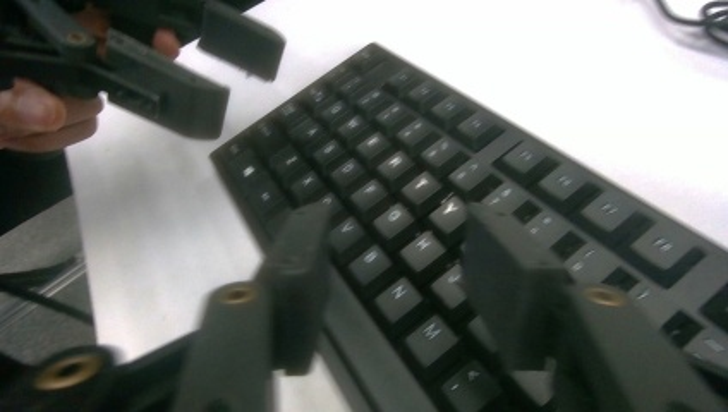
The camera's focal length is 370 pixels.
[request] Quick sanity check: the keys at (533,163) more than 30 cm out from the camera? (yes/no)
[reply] No
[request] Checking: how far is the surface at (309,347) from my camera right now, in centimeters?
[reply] 7.5 cm
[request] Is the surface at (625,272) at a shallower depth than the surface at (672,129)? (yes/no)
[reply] Yes
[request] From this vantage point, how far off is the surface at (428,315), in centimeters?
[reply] 13.2 cm
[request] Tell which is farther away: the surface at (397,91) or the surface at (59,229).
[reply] The surface at (59,229)
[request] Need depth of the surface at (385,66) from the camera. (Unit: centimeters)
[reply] 22.0 cm
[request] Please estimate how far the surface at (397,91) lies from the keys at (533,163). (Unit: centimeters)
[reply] 8.4 cm
